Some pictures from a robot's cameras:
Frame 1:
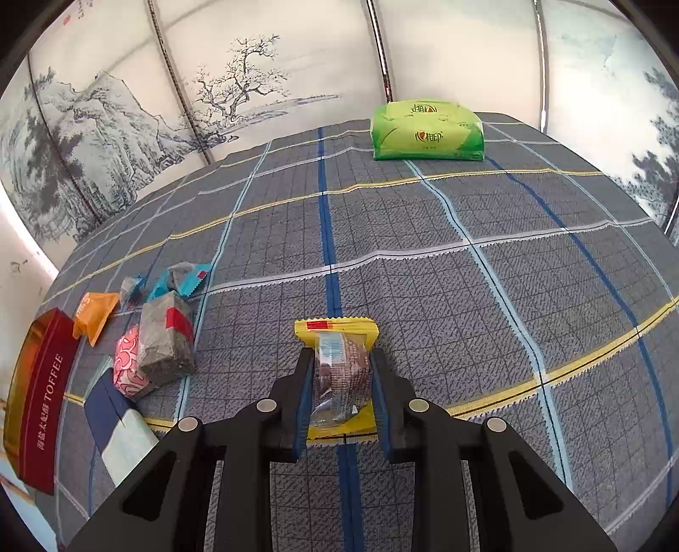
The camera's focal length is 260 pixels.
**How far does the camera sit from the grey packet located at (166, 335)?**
5.4in

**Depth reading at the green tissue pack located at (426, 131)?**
9.5in

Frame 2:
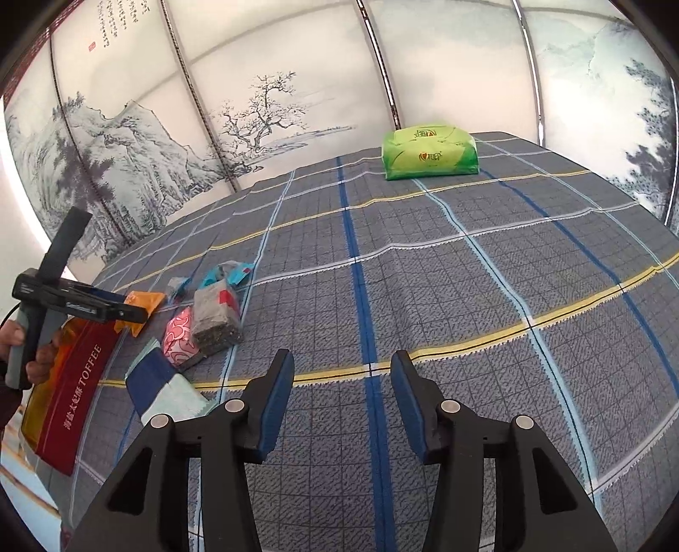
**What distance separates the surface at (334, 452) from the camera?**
4.4in

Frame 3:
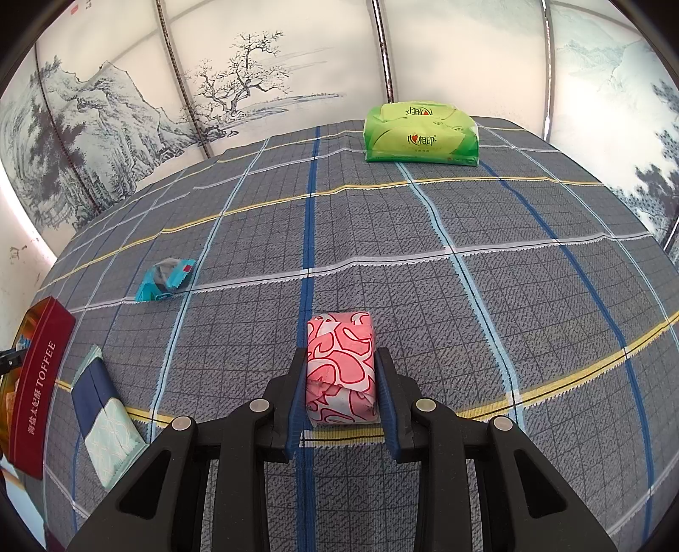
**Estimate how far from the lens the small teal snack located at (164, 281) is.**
6.9in

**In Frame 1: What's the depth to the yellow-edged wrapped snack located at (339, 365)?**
4.1in

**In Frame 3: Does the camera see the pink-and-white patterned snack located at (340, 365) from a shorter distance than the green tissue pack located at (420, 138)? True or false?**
true

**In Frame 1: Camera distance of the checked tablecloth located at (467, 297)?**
5.6in

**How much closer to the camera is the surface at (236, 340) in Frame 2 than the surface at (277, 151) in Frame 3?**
7.6in

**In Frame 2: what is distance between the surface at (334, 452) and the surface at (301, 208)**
12.4in

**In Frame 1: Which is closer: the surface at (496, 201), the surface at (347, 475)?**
the surface at (347, 475)

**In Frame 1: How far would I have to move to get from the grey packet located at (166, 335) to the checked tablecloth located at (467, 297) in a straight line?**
7.3in

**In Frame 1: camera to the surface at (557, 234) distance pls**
6.2in

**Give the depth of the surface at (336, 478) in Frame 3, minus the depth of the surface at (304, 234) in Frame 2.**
-7.7in

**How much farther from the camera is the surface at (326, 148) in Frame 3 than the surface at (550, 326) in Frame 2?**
8.8in

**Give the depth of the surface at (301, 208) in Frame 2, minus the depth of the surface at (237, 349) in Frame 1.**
8.0in

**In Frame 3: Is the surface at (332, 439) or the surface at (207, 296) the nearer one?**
the surface at (332, 439)

